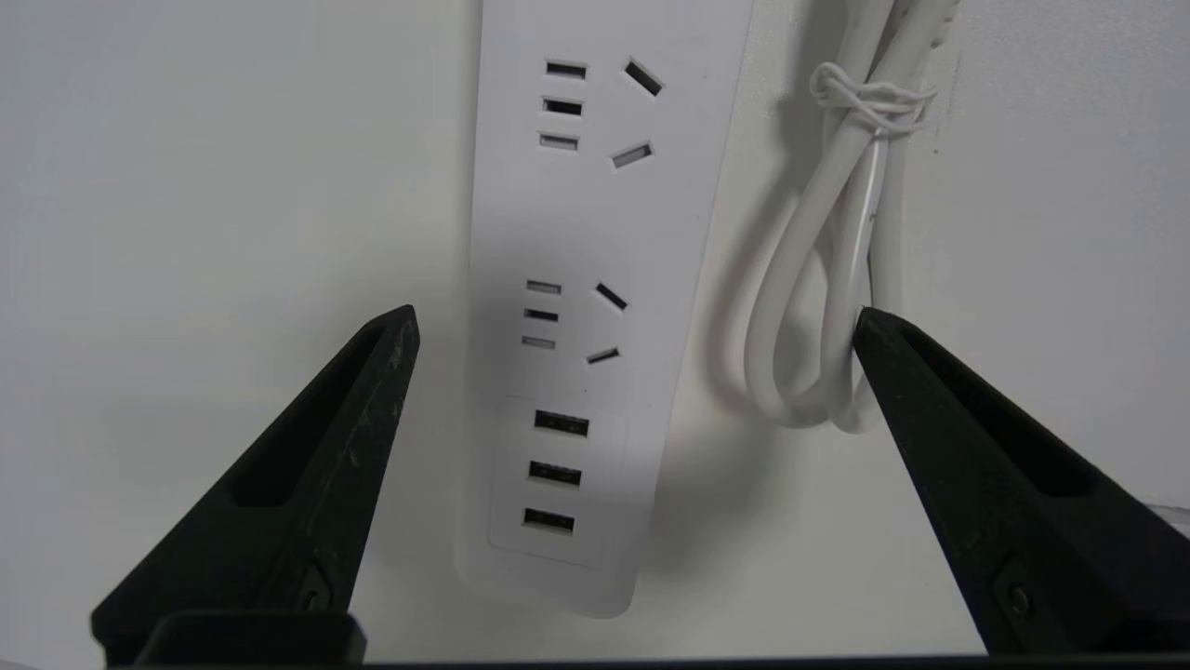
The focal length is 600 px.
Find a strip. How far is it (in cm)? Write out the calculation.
Location: (595, 280)
Edge pixels: (471, 296), (691, 310)
Span in pixels = √((691 − 471)² + (310 − 296)²) = 220 px
Physical span ≈ 4.8 cm
Depth = focal length × physical span / span in pixels = 600 × 4.8 / 220 = 13.1 cm
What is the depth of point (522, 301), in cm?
12.9
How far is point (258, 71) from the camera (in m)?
0.15
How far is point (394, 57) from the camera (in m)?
0.14
